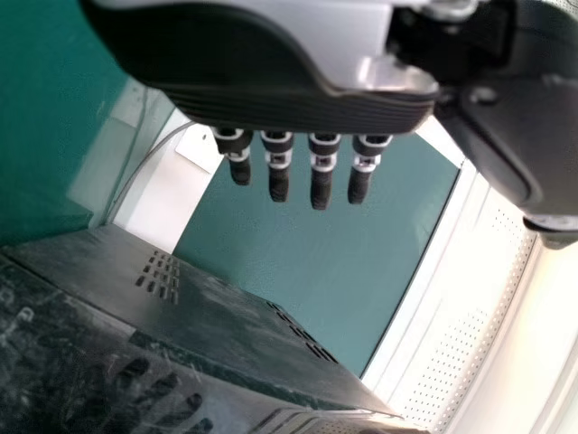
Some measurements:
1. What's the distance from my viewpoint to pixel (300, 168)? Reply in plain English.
I'd estimate 63.1 centimetres.
